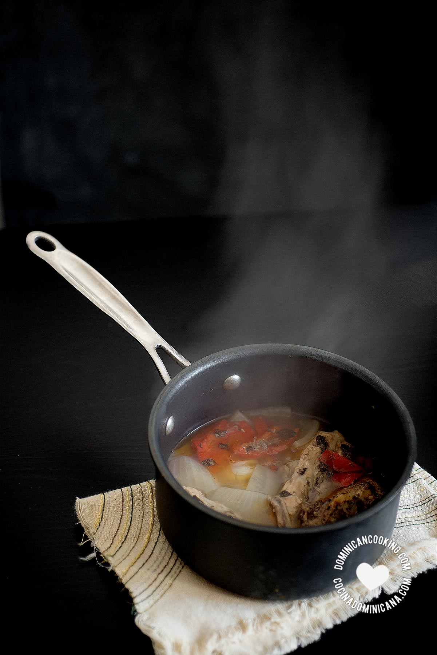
The white onion piece seen at 243,504 sits 617 millimeters from the camera.
The z-distance from the camera to the roasted meat piece seen at 306,479 is 625 millimeters.
Of the two, the pot rim and the surface at 29,361, the one nearest the camera is the pot rim.
The surface at 241,557 lies at a distance from the roasted meat piece seen at 306,479 of about 98 millimeters.
The picture puts the red bell pepper piece seen at 221,439 at a depth of 681 millimeters.
Taking depth into account, the pot rim seen at 295,353 and the red bell pepper piece seen at 221,439 are 85 millimeters apart.
The camera sees the onion chunk seen at 192,473 at a depth of 651 millimeters.
